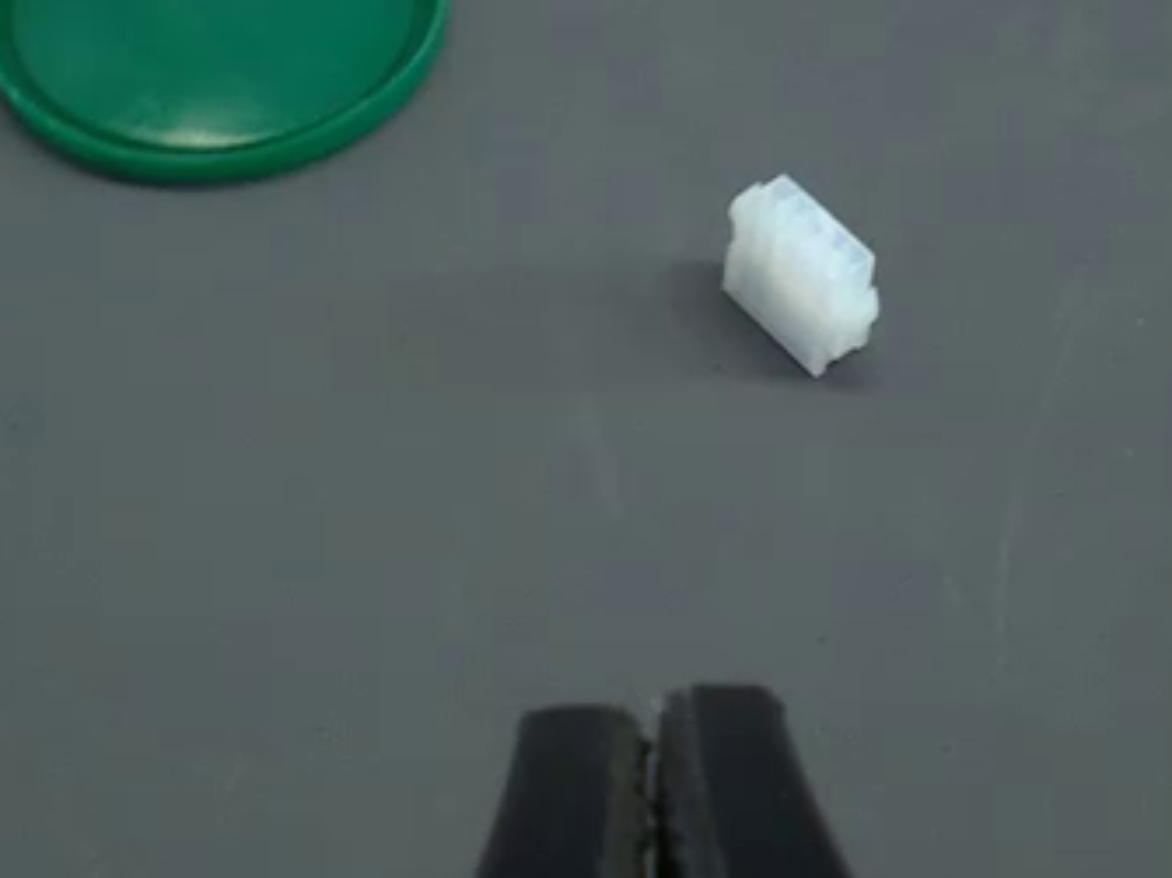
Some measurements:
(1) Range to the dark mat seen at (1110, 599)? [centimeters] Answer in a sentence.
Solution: Looking through the camera, the dark mat seen at (1110, 599) is about 33.1 centimeters away.
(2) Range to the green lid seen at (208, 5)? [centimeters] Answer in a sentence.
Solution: Looking through the camera, the green lid seen at (208, 5) is about 40.3 centimeters away.
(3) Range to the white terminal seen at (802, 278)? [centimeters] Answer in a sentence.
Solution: Looking through the camera, the white terminal seen at (802, 278) is about 35.1 centimeters away.
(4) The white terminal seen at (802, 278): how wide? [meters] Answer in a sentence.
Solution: The white terminal seen at (802, 278) has a width of 0.032 meters.
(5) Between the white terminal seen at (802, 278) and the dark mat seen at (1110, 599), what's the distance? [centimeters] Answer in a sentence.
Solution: Measured in 3D, the distance from the white terminal seen at (802, 278) to the dark mat seen at (1110, 599) is 7.0 centimeters.
